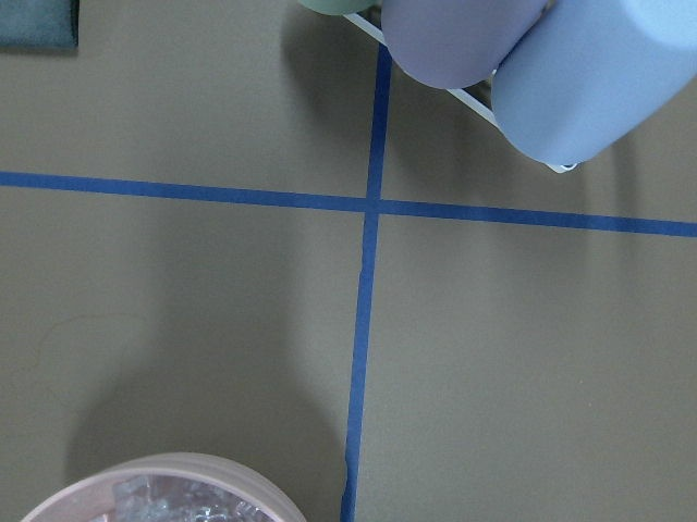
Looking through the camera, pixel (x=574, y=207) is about 350 mm away.
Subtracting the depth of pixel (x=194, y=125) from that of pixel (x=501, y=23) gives -116 mm.
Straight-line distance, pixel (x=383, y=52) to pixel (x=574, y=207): 171 mm.
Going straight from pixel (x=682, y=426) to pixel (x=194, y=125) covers 404 mm.
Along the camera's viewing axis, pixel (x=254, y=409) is 358 mm out.
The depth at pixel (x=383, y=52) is 350 mm.
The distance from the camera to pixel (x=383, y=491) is 358 mm.
